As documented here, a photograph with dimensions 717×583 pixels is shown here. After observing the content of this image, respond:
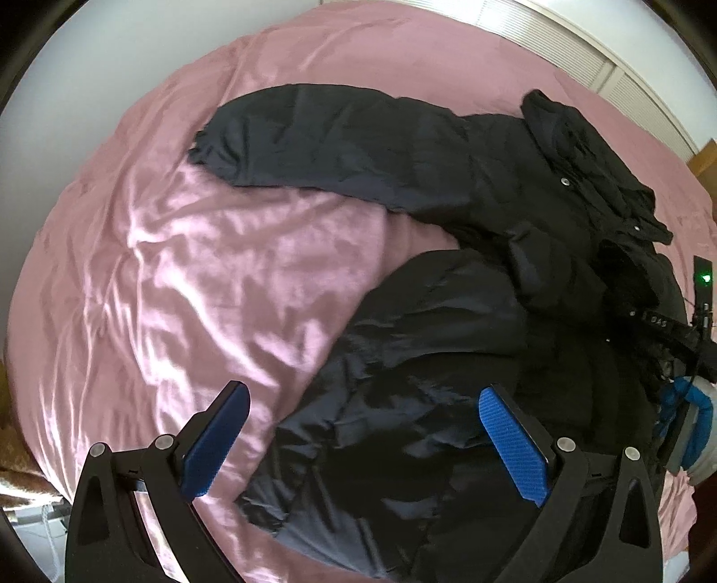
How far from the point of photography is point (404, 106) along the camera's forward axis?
29.2 centimetres

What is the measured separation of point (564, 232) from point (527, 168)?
104 millimetres

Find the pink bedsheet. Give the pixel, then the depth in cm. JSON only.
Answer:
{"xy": [202, 269], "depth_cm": 24.1}

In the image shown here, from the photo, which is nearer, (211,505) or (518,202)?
(211,505)

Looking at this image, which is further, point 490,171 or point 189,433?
point 490,171

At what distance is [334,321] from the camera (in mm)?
248

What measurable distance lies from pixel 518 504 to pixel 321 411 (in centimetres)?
18.1

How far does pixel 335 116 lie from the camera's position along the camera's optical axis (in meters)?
0.258

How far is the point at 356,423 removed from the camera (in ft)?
0.604

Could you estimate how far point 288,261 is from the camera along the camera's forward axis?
0.253 m

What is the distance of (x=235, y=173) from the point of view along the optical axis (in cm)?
26.0

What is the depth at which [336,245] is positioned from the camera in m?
0.262

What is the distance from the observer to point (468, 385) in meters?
0.190

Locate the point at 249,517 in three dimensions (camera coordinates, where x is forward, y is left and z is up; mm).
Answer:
(165, 94, -178)

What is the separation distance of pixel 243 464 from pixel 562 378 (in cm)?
32.6

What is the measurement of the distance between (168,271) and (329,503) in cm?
26.5

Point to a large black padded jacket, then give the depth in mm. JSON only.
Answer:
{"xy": [448, 359], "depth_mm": 196}

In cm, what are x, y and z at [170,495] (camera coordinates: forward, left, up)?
(4.1, 4.6, -4.6)

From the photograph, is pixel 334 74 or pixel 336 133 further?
pixel 334 74
